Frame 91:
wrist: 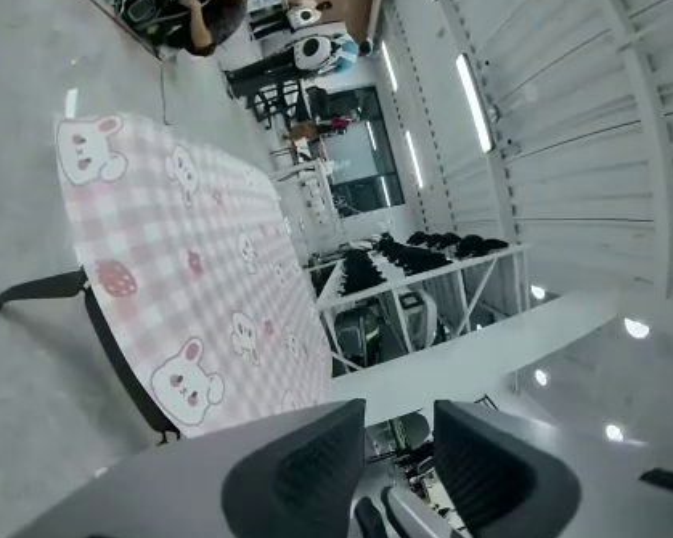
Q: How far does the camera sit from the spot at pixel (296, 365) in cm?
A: 55
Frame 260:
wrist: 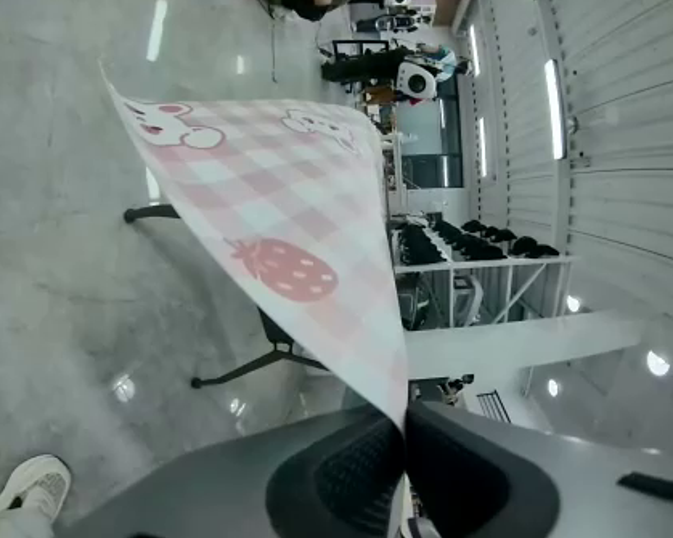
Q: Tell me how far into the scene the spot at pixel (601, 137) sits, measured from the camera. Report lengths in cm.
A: 125
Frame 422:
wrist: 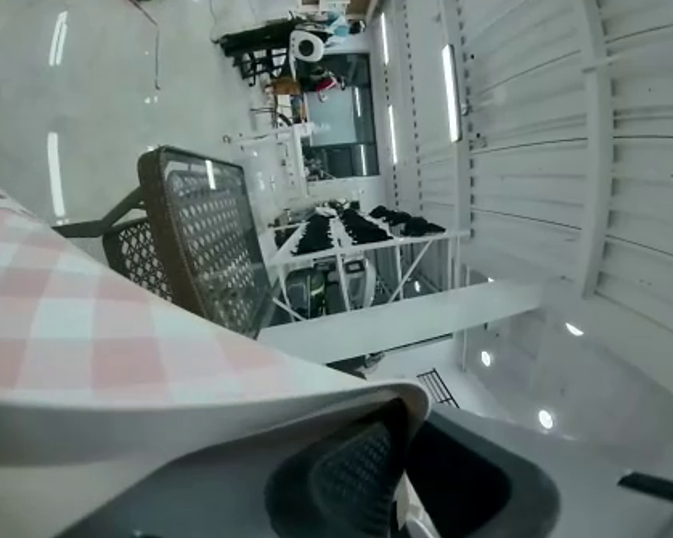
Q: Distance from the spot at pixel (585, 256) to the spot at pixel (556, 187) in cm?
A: 66
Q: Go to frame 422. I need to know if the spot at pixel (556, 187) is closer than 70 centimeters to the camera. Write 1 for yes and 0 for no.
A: 0
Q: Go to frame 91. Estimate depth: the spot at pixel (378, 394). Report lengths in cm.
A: 118
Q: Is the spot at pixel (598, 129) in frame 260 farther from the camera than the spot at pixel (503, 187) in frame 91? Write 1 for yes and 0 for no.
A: 0
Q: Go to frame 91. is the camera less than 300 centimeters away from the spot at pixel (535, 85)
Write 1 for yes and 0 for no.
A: 1
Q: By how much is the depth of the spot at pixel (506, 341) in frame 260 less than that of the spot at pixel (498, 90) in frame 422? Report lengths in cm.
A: 52
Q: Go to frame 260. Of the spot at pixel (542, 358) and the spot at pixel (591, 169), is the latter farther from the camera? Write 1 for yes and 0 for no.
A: 1
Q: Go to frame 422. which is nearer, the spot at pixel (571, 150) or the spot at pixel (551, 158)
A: spot at pixel (571, 150)
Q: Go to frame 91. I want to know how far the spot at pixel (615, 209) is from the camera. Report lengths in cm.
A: 111
